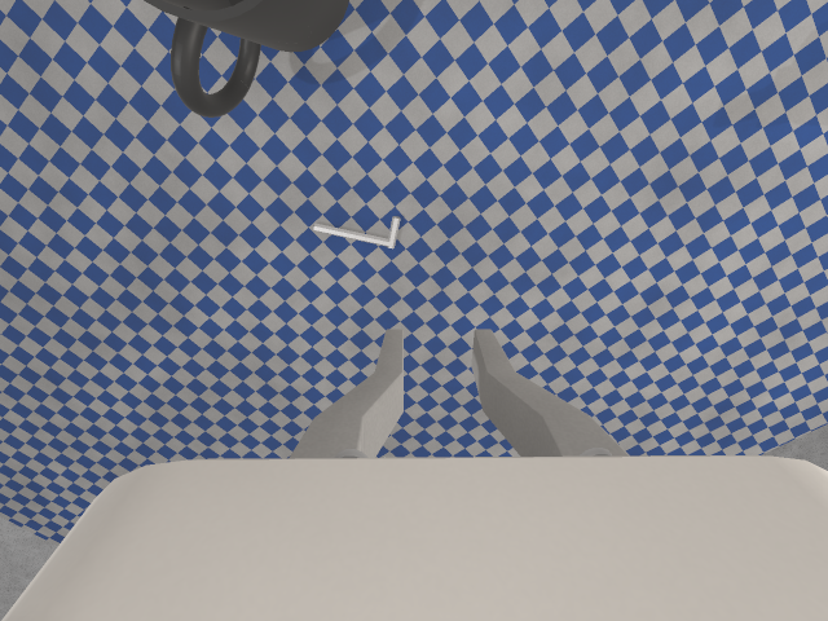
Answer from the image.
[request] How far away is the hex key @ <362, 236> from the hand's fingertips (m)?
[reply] 0.183 meters.
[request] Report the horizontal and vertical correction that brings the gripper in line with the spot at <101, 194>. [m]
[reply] Left by 0.208 meters; up by 0.005 meters.
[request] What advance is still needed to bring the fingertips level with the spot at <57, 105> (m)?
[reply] 0.187 meters.
